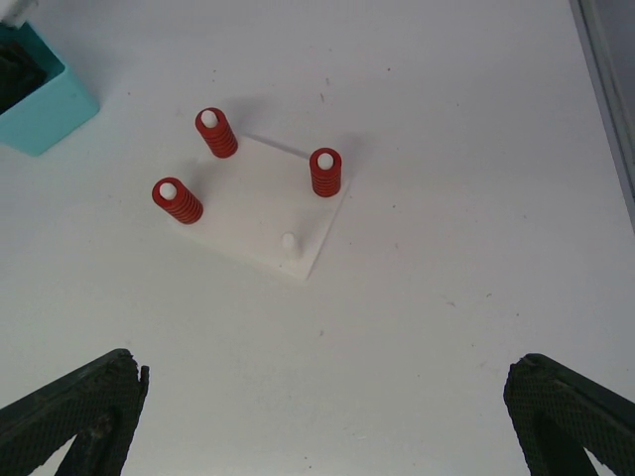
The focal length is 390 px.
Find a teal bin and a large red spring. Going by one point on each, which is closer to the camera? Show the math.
Teal bin: at (61, 104), depth ≈ 40.5 cm
Large red spring: at (324, 163), depth ≈ 35.7 cm
Depths: 35.7 < 40.5
Closer: large red spring
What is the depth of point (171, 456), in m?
0.352
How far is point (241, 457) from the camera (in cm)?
35.1
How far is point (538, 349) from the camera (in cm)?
37.1
